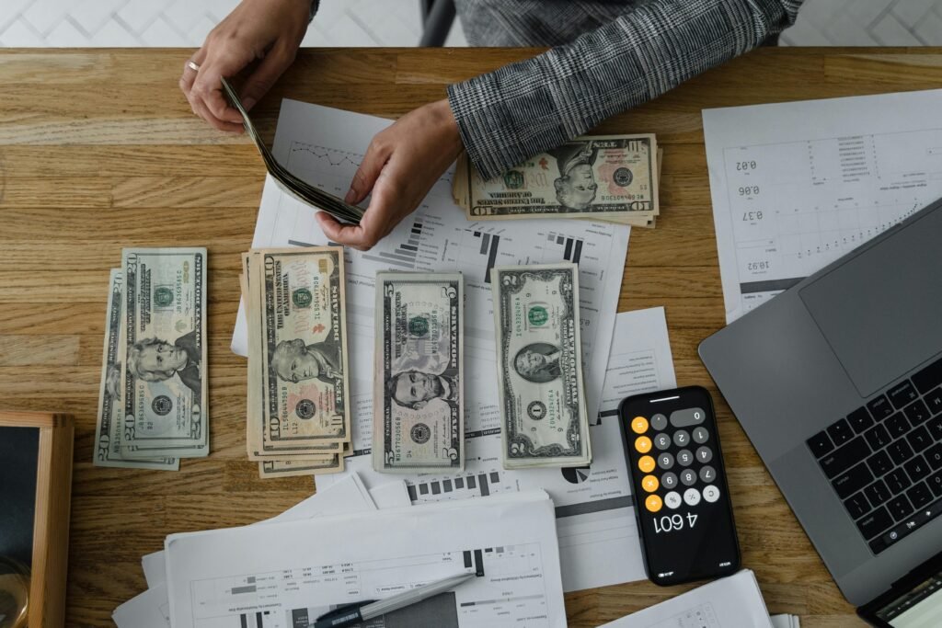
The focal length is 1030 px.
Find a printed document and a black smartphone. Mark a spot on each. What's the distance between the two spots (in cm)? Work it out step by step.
Printed document: pixel (569, 488), depth ≈ 76.6 cm
Black smartphone: pixel (679, 485), depth ≈ 75.9 cm
Gap in the image plane ≈ 8.1 cm
Depth gap = 76.6 - 75.9 = 0.7 cm
Distance = sqrt(gap in the image plane^2 + depth gap^2) = sqrt(8.1^2 + 0.7^2) = 8.1 cm
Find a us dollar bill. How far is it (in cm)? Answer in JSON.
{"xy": [165, 354], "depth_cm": 75.9}
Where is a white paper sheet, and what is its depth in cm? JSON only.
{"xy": [438, 252], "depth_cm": 78.3}
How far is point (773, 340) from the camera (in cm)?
77.0
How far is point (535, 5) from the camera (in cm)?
86.3
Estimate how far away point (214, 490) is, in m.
0.752
